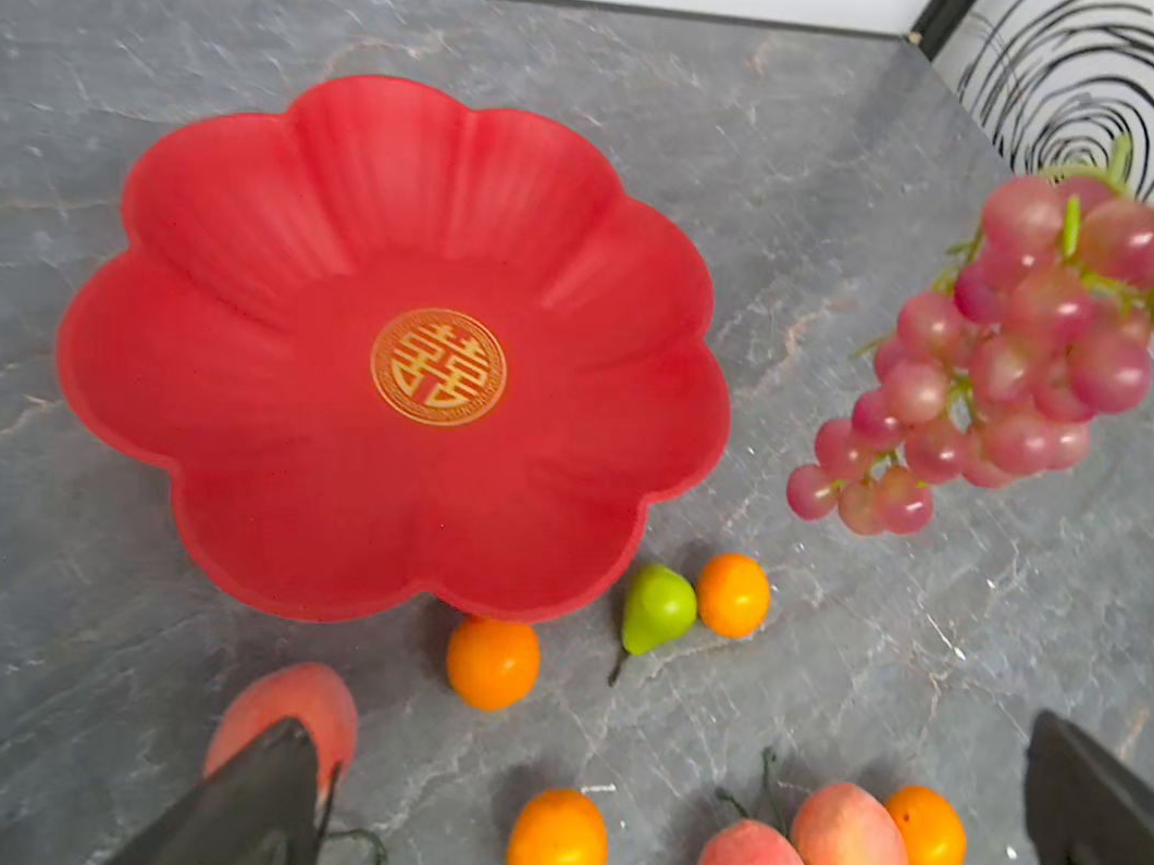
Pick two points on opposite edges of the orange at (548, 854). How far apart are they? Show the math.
Real span ~ 3.2 cm
Opposite edges: (507, 854), (606, 854)
Span in pixels = 606 - 507 = 99 px
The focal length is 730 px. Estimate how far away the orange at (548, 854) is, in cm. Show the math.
Depth = focal length * real span / span in pixels = 730 * 3.2 / 99 = 23.6 cm
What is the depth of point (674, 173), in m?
0.48
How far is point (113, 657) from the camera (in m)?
0.24
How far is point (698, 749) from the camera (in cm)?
29.3
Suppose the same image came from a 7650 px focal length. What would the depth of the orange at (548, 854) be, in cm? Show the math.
Depth = focal length * real span / span in pixels = 7650 * 3.2 / 99 = 247.3 cm
